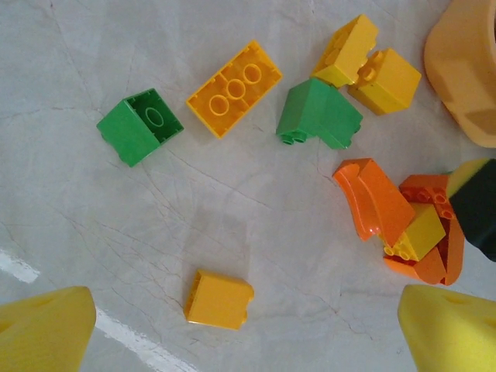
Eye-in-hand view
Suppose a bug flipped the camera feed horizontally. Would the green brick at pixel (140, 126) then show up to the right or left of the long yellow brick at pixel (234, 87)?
right
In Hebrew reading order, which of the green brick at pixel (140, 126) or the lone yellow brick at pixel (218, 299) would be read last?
the green brick
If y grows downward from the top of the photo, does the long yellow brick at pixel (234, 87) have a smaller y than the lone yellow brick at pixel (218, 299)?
yes
